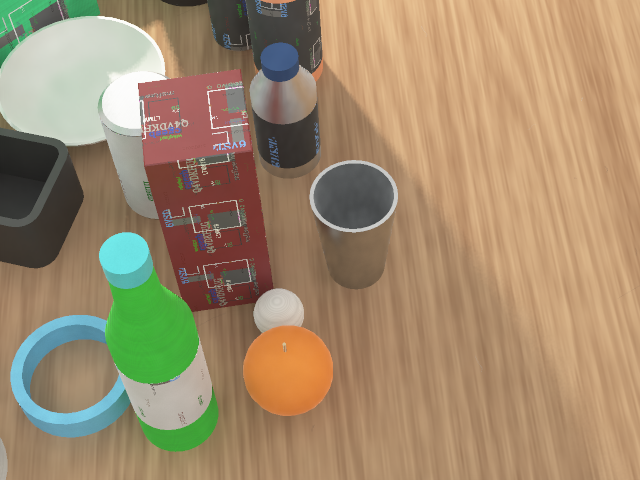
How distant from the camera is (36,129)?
3.425 ft

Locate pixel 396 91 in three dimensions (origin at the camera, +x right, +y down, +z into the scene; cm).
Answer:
(7.0, -13.5, 106.6)

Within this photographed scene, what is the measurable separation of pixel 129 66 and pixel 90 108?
2.22 inches

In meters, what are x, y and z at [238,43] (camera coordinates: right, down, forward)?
(-0.076, -0.182, 1.087)

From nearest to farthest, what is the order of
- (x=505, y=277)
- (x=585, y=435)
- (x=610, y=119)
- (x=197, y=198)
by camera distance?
1. (x=197, y=198)
2. (x=585, y=435)
3. (x=505, y=277)
4. (x=610, y=119)

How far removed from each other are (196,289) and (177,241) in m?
0.070

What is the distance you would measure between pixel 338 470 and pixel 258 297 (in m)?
0.159

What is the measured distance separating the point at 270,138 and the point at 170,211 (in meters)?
0.172

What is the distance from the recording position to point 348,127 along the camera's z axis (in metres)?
1.046

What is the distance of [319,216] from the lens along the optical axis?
2.869 ft

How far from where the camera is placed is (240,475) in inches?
34.24

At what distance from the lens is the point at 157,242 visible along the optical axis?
987 millimetres

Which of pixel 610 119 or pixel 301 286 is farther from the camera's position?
pixel 610 119

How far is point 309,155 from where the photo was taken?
1001 millimetres

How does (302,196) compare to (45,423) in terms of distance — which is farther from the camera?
(302,196)

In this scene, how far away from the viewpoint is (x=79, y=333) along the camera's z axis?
0.931 meters

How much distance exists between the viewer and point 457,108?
1052 mm
